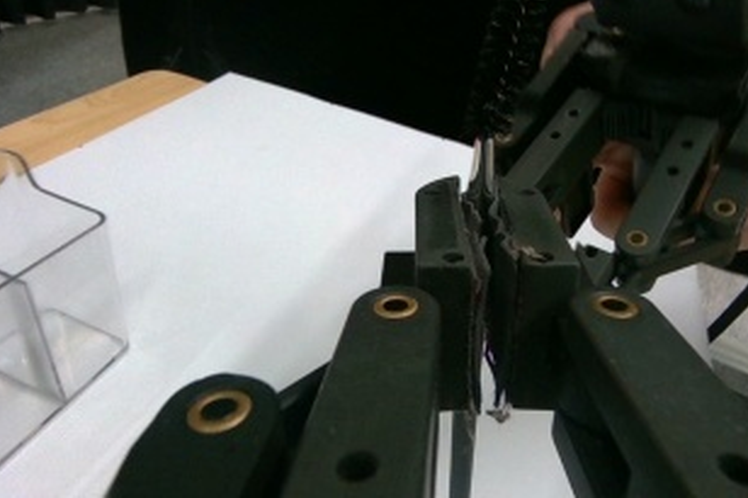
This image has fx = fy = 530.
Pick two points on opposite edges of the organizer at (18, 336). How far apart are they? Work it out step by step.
Physical size ≈ 12.8 cm
Opposite edges: (18, 156), (18, 445)
Size in pixels = 445 - 156 = 289 px
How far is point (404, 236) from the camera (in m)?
0.41
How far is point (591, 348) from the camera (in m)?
0.07
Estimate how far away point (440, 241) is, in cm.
8.5
